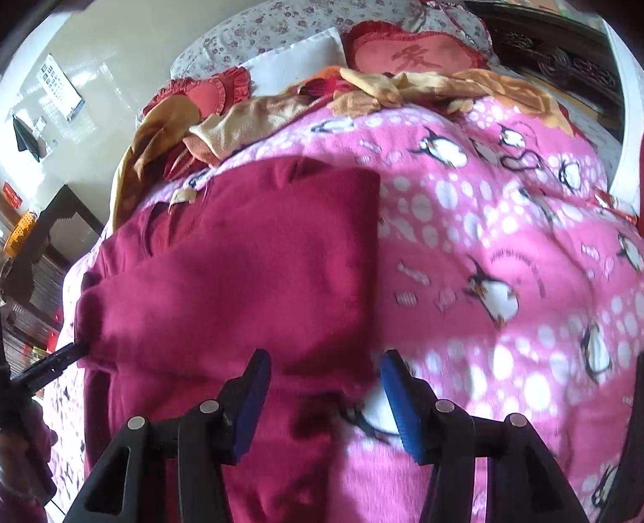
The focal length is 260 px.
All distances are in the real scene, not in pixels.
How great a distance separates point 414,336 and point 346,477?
94 millimetres

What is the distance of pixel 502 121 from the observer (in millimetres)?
278

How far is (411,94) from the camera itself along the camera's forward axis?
32.3 centimetres

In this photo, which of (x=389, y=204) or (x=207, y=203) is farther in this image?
(x=207, y=203)

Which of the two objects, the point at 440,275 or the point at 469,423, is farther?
the point at 440,275

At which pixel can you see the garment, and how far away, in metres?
(244,261), 0.181 metres

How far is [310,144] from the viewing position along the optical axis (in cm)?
25.0

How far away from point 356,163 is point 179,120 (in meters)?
0.304

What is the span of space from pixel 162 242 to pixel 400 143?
0.857 ft

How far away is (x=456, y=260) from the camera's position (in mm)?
177

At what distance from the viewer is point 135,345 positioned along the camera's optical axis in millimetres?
201

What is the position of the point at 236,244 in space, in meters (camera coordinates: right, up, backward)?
(-0.065, 0.014, -0.190)

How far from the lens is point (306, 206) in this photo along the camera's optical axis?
17.8cm

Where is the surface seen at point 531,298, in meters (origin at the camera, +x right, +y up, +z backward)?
(0.144, -0.021, -0.134)

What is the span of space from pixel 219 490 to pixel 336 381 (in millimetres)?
92

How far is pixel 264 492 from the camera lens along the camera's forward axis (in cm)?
10.3

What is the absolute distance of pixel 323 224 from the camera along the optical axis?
169mm

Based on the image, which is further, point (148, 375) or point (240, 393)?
point (148, 375)
